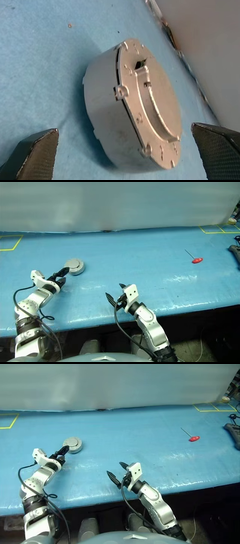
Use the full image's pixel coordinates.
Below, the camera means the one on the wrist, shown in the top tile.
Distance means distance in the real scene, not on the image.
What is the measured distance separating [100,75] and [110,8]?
0.473 feet

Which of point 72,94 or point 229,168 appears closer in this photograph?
point 229,168

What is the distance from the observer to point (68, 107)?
136 mm

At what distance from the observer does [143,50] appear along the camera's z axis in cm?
17.2

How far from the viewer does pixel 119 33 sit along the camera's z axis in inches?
9.85

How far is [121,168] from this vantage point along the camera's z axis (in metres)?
0.131

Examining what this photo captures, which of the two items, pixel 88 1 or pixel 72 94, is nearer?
pixel 72 94

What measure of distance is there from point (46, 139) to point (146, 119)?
6.4 centimetres

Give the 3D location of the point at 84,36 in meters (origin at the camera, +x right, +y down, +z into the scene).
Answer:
(-0.031, -0.045, 0.178)

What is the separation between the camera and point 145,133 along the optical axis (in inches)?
4.75

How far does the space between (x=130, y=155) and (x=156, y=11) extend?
15.00 inches

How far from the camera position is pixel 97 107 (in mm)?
123

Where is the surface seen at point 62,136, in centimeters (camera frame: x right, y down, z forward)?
(-3.4, 2.8, 12.0)

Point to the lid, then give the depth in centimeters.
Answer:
(150, 103), 12.9 centimeters

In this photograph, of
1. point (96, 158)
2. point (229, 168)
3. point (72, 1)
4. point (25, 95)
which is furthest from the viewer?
point (72, 1)

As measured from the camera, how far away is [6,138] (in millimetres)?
94

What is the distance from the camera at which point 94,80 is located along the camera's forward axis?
0.426 ft
